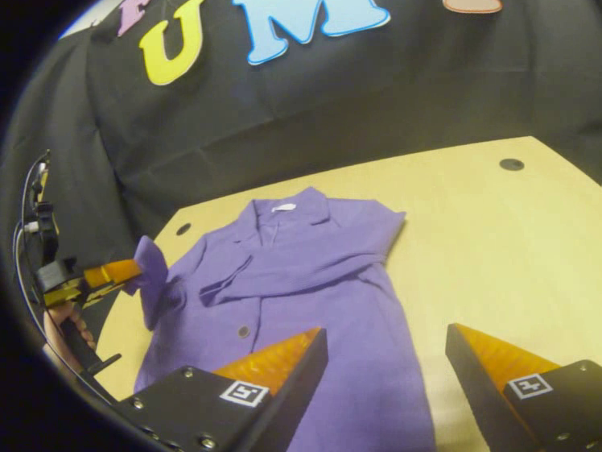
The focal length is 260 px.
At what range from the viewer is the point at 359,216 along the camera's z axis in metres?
0.425

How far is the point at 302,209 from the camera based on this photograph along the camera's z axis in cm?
51.1

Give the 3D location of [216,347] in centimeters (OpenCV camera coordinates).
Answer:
(-13.6, 19.2, 32.2)

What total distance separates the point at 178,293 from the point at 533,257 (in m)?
0.588

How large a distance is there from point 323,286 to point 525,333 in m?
0.258

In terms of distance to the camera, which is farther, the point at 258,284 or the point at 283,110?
the point at 283,110

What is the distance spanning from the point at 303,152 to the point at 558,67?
693 millimetres

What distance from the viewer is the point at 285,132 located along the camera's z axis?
1.947 ft

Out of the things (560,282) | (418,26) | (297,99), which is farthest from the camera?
(297,99)

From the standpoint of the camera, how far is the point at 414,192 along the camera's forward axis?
0.438 meters

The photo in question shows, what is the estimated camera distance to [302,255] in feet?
1.279

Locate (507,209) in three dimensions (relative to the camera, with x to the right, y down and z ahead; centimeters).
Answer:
(31.5, -2.7, 30.5)

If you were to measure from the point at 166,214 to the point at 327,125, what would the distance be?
0.734 metres

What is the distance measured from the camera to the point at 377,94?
0.469 meters

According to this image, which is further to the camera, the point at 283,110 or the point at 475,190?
the point at 283,110

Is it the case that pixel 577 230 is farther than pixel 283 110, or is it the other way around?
pixel 283 110

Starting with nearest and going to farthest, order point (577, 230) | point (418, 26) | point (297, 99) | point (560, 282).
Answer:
point (560, 282) → point (577, 230) → point (418, 26) → point (297, 99)

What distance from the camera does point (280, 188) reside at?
26.05 inches

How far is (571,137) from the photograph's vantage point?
0.325 m

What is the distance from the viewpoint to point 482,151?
45.5 cm

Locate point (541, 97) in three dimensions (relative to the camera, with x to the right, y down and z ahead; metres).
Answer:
(0.524, -0.349, 0.326)

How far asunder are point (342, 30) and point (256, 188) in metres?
0.508

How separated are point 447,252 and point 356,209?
18.8 cm
